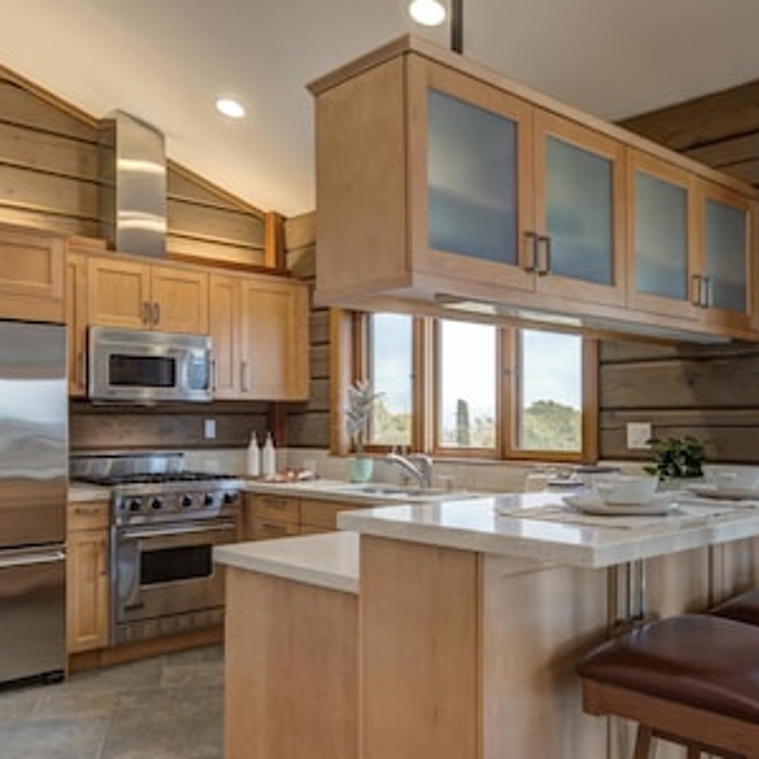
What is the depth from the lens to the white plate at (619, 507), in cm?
173.1
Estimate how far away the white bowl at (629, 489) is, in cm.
174.4
